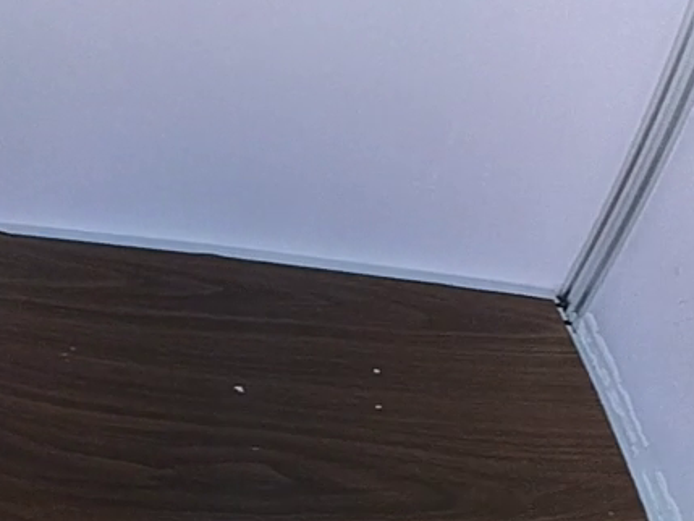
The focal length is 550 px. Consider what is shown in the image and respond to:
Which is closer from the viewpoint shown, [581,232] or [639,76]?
[639,76]

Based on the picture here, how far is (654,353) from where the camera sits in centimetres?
47.4

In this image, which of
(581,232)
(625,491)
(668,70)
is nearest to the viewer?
(625,491)

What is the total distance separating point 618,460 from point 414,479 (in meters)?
0.20

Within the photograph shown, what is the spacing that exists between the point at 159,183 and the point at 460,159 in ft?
0.93

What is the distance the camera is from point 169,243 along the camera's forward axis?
1.699ft

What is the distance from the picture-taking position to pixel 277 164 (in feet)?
1.64

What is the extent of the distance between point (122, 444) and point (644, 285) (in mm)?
496

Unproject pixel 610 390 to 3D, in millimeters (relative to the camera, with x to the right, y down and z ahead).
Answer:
(263, 124, 492)

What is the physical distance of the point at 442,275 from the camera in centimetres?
58.0

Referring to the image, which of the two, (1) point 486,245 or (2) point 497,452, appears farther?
(1) point 486,245

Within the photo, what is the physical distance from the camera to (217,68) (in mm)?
443

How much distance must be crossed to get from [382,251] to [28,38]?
1.314 ft

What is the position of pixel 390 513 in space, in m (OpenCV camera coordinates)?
(0.030, 0.167, 0.337)

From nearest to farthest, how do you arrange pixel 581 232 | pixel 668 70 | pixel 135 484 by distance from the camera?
pixel 135 484 < pixel 668 70 < pixel 581 232

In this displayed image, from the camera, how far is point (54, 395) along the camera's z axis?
34.7 centimetres

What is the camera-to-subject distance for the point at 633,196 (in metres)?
0.52

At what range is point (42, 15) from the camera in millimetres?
395

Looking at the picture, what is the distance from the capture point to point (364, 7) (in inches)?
16.63

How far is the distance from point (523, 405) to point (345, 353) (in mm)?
161

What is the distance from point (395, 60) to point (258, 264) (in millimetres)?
227

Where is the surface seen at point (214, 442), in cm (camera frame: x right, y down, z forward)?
(-9.0, 12.3, 35.2)

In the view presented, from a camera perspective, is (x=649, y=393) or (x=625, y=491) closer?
(x=625, y=491)
